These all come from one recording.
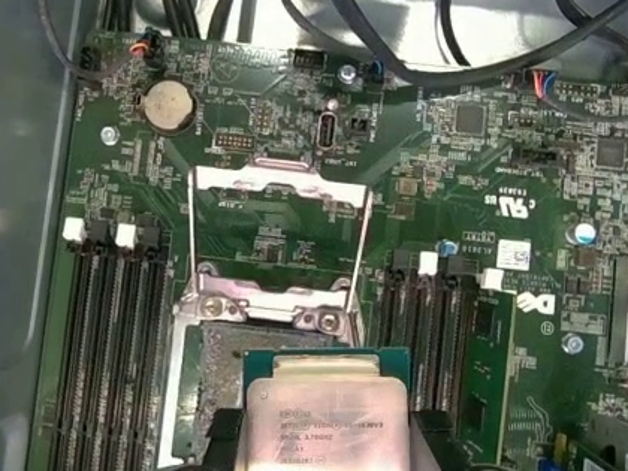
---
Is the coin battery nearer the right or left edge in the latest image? Left
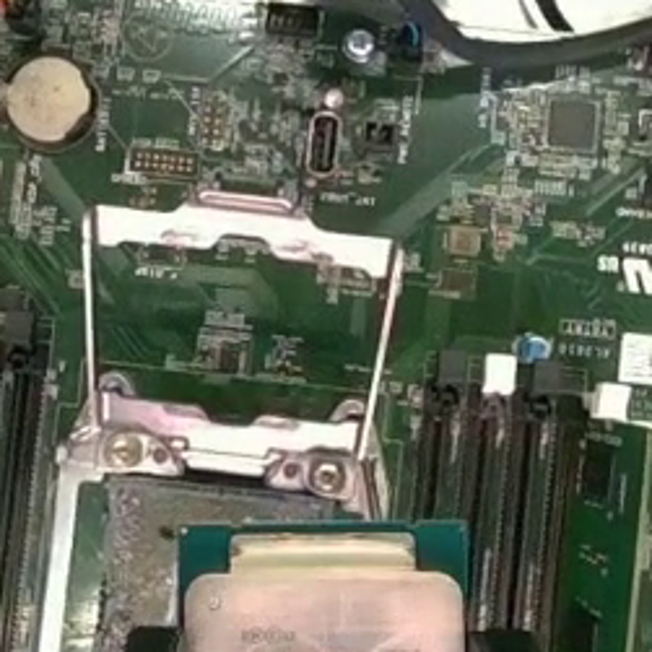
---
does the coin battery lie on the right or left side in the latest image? Left
